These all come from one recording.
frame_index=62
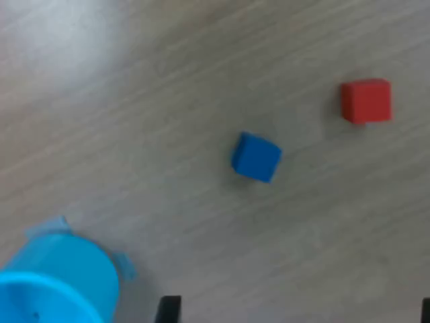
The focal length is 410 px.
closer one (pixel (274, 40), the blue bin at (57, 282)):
The blue bin at (57, 282)
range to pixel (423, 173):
31 cm
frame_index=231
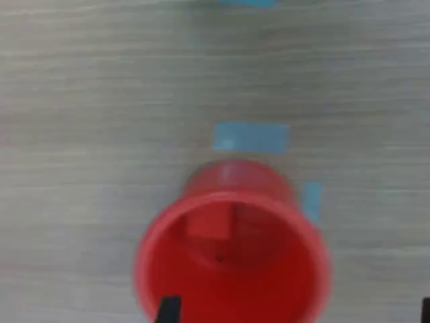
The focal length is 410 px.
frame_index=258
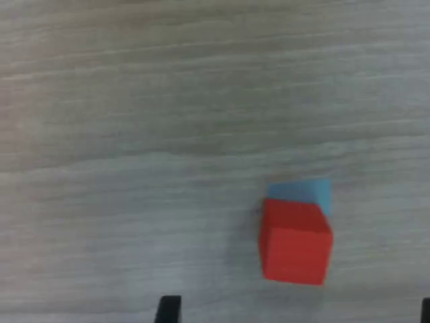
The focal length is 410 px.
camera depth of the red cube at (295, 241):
16 cm
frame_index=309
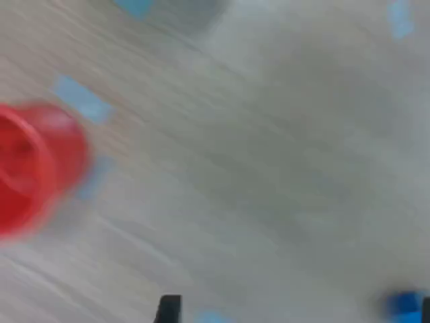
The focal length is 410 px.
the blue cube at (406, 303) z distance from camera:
31 cm
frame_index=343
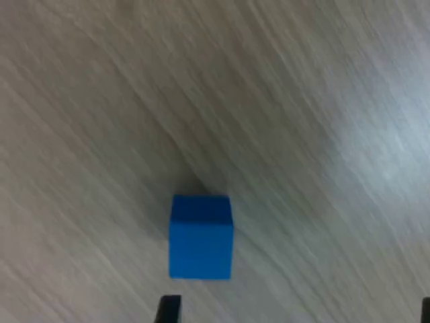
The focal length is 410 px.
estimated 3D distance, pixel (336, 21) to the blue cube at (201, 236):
10 cm
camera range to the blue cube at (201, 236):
16 cm
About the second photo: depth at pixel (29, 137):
26 cm
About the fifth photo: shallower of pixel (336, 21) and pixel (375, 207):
Pixel (336, 21)
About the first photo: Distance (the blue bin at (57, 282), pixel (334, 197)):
20 cm
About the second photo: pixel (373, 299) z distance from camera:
28 cm
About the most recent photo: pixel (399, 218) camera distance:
19 cm
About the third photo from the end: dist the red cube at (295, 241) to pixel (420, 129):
7 cm
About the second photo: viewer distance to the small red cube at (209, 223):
24 cm
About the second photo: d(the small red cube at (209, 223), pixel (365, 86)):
12 cm
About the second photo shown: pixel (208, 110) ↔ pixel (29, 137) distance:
12 cm
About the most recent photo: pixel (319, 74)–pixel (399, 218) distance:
8 cm
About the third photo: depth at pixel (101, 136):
18 cm
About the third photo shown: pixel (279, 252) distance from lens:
16 cm
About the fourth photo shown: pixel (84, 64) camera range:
31 cm
